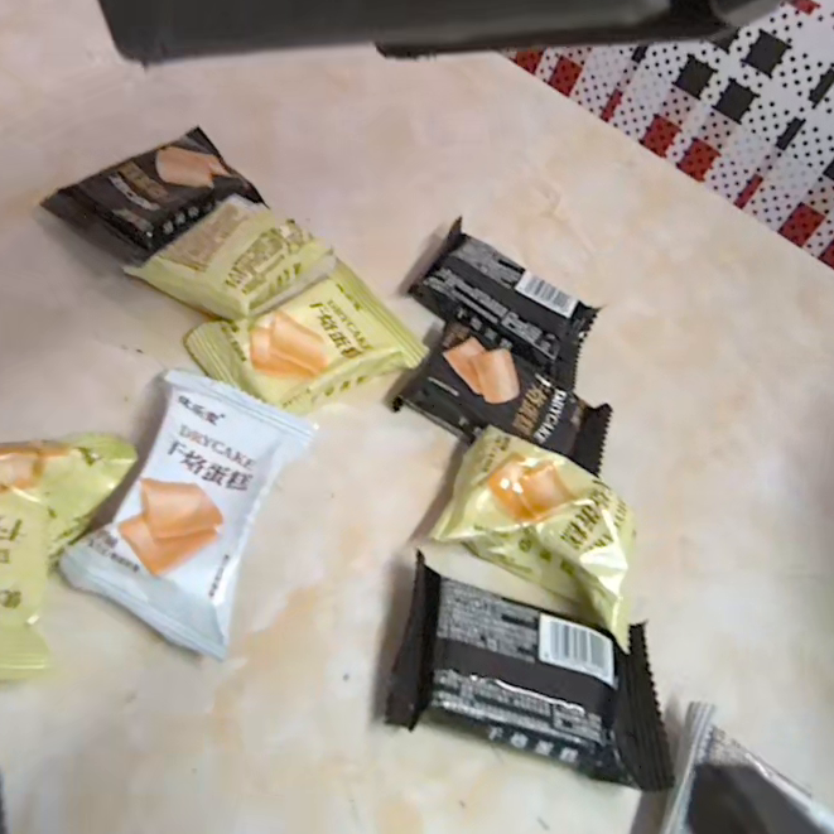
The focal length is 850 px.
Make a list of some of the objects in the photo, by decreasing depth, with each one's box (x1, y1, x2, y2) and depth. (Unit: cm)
1. black snack packet: [406, 220, 599, 387], 38.0 cm
2. black snack packet: [42, 127, 264, 262], 34.6 cm
3. yellow snack packet: [185, 262, 425, 414], 33.7 cm
4. black snack packet: [390, 324, 612, 476], 33.6 cm
5. yellow snack packet: [126, 197, 333, 319], 32.7 cm
6. yellow snack packet: [430, 428, 635, 647], 29.5 cm
7. black snack packet: [385, 558, 672, 791], 26.4 cm
8. white snack packet: [59, 370, 315, 659], 25.2 cm

